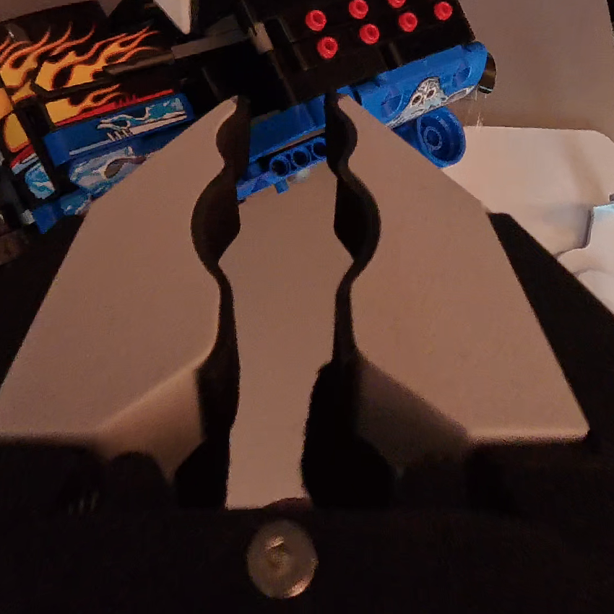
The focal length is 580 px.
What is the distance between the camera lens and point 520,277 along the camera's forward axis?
85mm

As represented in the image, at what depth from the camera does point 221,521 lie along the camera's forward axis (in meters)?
0.058

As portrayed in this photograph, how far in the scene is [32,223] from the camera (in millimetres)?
169

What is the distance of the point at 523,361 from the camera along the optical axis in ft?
0.250

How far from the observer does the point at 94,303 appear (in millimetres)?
80

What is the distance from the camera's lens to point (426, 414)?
0.234 ft
